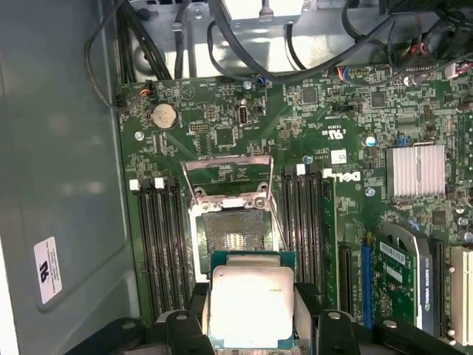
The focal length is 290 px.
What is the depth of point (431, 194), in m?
0.256
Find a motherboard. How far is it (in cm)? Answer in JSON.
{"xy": [341, 174], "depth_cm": 25.7}
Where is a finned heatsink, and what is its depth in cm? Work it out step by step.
Location: (416, 168)
Edge pixels: (387, 172), (444, 170)
Apparent size = sqrt((444 - 387)^2 + (172 - 170)^2) = 57 px
Physical size ≈ 4.8 cm
Depth = focal length * physical size / apparent size = 290 * 4.8 / 57 = 24.4 cm
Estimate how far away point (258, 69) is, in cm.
21.0
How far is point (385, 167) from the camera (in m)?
0.257
